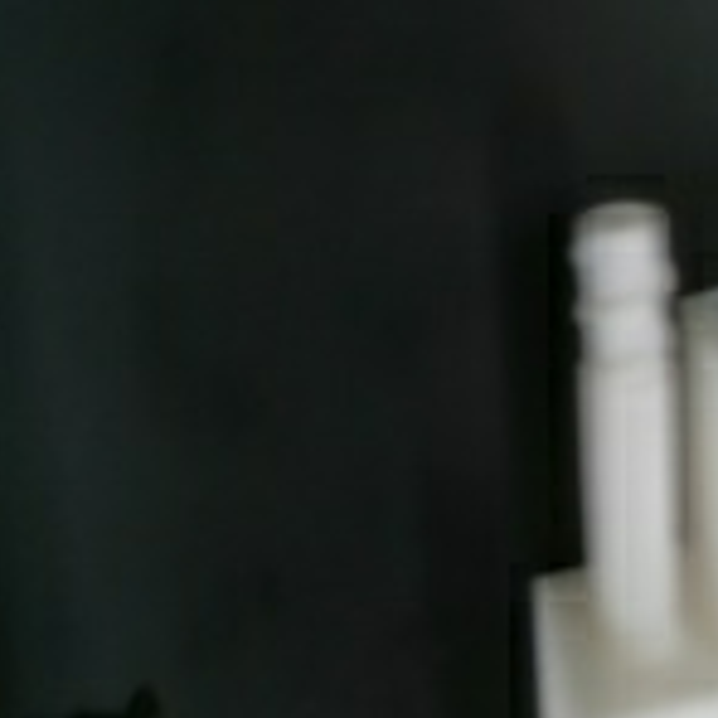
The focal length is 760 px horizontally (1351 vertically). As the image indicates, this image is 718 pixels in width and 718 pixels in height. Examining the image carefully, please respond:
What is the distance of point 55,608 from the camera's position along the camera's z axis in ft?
0.504

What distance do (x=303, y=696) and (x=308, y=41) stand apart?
0.074m

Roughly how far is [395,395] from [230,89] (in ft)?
0.142

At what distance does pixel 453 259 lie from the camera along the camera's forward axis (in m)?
0.143

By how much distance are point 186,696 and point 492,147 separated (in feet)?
0.282

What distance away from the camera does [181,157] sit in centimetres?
13.8

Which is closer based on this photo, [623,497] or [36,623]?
[623,497]

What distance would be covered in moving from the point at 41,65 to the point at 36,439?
3.8 cm

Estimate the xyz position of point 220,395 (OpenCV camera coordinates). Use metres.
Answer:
(-0.026, 0.004, 0.146)

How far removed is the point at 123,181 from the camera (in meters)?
0.139

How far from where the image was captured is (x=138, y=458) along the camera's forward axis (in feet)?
0.487

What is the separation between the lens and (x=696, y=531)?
0.494 ft

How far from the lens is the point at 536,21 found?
0.442 feet

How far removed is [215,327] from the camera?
14.4 cm

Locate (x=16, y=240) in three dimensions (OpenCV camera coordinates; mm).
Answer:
(-59, -12, 140)

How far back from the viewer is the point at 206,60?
0.135 meters

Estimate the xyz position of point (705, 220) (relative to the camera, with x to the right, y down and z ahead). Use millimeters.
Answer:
(67, -15, 142)

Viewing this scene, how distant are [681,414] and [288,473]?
7.9 centimetres

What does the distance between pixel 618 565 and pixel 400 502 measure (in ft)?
0.139
